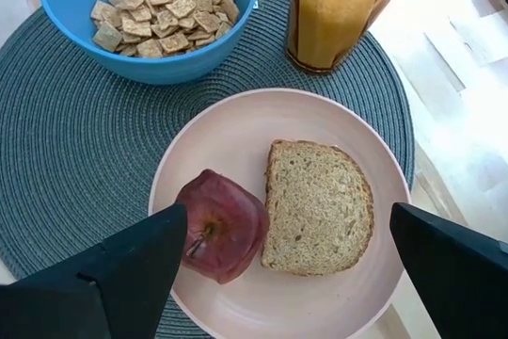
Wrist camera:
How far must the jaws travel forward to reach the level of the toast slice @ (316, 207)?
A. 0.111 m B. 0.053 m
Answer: A.
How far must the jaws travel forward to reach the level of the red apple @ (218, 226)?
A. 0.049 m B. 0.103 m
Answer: A.
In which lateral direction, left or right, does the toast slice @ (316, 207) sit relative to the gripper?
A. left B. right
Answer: B.
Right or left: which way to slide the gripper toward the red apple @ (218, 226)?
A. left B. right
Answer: A.
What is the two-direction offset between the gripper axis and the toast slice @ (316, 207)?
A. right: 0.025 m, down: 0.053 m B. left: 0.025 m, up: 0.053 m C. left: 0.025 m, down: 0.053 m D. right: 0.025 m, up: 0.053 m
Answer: A.
